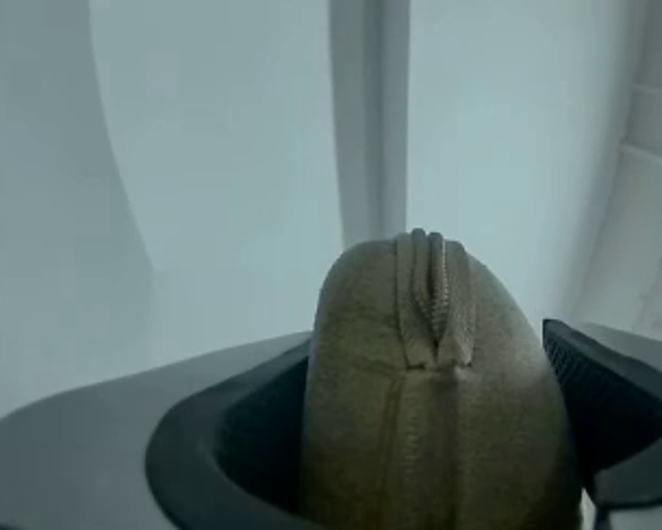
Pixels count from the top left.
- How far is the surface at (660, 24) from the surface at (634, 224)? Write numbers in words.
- one hundred thirty centimetres
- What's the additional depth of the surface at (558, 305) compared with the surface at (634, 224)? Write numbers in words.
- fifty-six centimetres
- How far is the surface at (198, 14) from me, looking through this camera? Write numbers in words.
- sixty-five centimetres
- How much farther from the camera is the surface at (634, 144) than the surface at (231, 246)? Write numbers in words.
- twenty-seven centimetres
